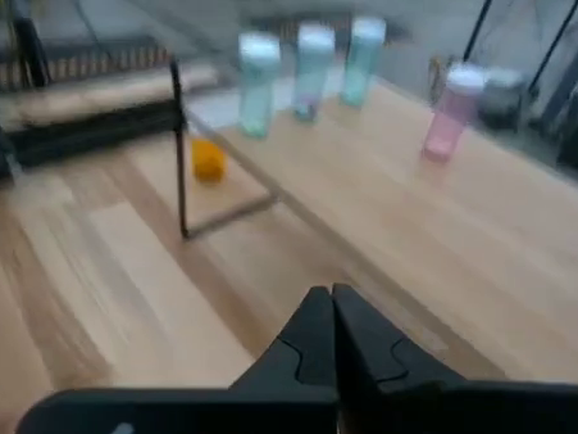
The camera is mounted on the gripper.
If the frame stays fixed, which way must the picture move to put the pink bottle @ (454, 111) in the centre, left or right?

left

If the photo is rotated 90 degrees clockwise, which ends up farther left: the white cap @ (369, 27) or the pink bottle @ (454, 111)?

the pink bottle

